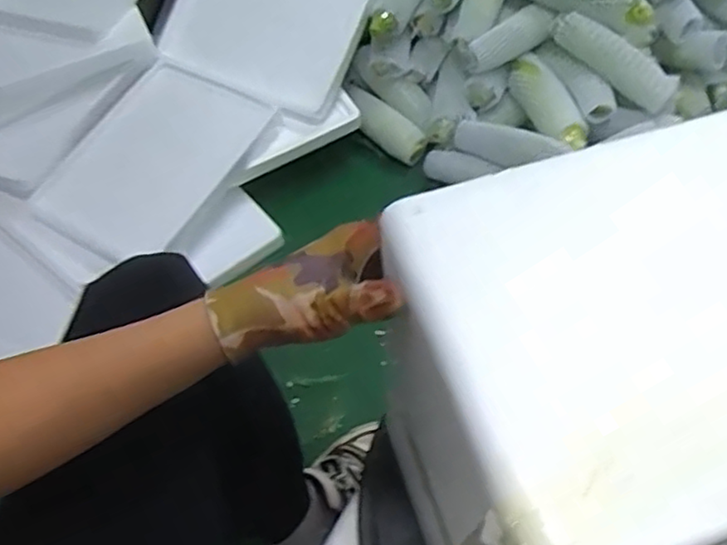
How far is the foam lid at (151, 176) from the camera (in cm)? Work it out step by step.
Edge pixels: (223, 87), (80, 243)
Real size ≈ 33.5 cm
Size in the image = √((223 - 80)² + (243 - 87)²) = 212 px
Focal length ≈ 660 px
Depth = focal length · real size / size in the image = 660 · 33.5 / 212 = 104.3 cm
